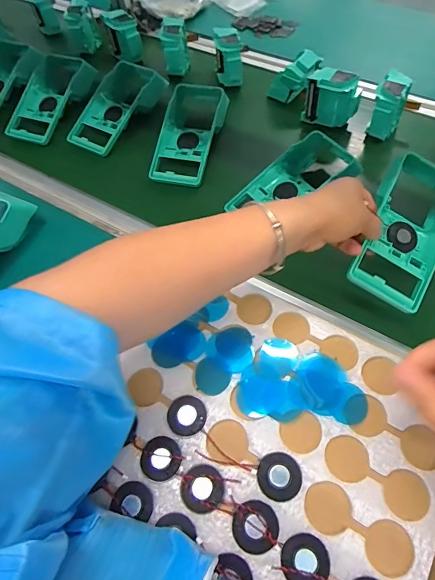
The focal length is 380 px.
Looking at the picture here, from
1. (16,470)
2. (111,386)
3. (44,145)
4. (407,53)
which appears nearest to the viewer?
(16,470)

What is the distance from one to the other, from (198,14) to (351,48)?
0.89m

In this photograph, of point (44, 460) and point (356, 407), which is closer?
point (44, 460)

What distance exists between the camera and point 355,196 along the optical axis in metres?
0.34

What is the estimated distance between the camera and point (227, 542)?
0.934 ft

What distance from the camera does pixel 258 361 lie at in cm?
35.0

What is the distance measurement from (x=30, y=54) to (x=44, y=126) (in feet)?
0.50

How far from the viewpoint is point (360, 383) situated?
33.2 centimetres

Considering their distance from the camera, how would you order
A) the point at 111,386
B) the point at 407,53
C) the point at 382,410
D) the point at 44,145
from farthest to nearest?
the point at 407,53 > the point at 44,145 > the point at 382,410 > the point at 111,386

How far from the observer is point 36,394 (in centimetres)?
22.1

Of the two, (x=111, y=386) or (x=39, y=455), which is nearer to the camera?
(x=39, y=455)

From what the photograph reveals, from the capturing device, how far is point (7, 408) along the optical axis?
0.21m

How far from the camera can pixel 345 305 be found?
504 mm

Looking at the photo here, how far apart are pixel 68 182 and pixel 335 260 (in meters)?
0.51

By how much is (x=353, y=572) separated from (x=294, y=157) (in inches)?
19.09

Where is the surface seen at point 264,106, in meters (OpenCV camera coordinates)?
(0.087, -0.338, 0.706)

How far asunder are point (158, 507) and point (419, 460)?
0.686 feet

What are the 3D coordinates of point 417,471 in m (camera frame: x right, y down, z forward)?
(0.158, 0.143, 0.296)

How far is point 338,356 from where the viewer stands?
34.6 cm

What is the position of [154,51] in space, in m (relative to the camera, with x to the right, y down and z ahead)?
(-0.142, -0.545, 0.889)

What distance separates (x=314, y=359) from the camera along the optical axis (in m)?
0.34

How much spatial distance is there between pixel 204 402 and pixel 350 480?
133mm

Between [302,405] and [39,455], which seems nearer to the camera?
[39,455]
